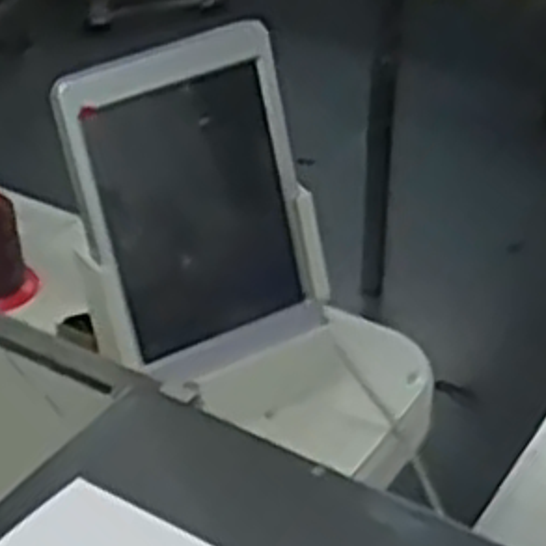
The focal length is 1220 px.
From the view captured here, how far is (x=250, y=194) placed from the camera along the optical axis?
0.80 m

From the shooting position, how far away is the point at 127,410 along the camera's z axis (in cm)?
64.2

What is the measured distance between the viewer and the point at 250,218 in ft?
2.66

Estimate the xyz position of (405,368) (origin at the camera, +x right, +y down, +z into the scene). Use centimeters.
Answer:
(9.1, 6.7, 86.1)

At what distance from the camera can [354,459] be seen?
2.693 feet

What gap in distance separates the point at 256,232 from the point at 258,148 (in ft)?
0.18

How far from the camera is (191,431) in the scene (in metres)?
0.64

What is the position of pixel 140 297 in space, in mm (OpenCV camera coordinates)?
(-84, 15, 774)

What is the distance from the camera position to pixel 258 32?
788 mm

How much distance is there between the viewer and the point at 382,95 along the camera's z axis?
2.31m

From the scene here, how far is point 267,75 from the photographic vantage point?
2.640ft

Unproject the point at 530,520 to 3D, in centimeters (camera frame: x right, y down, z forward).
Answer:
(20.6, 20.0, 99.6)

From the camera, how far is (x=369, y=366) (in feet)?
2.80
